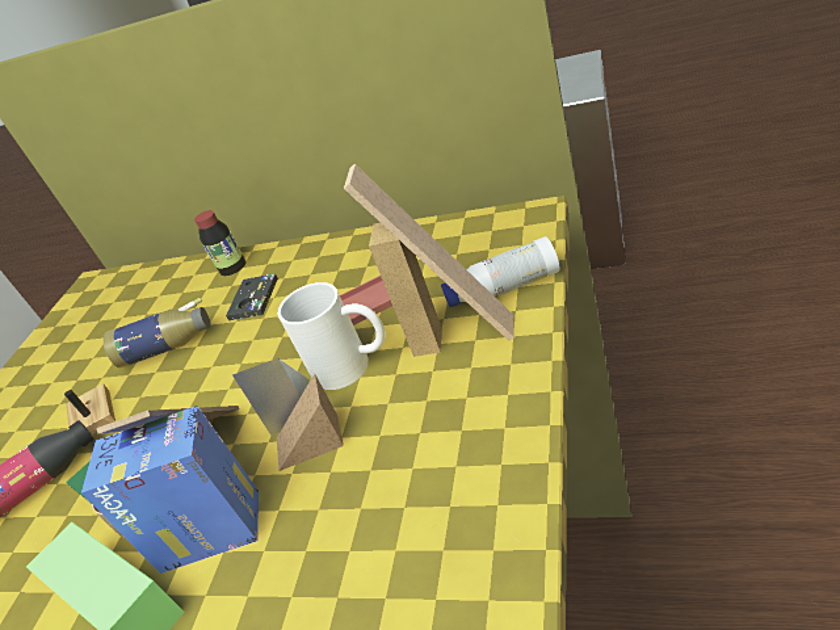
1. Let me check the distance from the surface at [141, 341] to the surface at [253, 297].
around 16 cm
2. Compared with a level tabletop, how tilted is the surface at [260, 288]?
around 1 degree
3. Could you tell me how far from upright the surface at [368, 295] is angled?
around 88 degrees
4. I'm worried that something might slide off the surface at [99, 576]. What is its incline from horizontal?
around 0 degrees
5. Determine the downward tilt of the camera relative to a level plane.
around 37 degrees
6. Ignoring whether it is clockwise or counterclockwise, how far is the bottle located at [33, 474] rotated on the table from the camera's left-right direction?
around 41 degrees
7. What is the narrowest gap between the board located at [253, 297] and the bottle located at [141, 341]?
around 2 cm
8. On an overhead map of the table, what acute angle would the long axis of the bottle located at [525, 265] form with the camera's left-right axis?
around 14 degrees
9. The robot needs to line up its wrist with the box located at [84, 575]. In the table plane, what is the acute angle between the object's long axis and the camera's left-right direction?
around 35 degrees
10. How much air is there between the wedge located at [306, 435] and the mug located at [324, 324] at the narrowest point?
around 4 cm
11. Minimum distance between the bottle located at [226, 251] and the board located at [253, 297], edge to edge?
around 5 cm
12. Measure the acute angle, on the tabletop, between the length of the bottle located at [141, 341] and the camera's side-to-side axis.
around 11 degrees
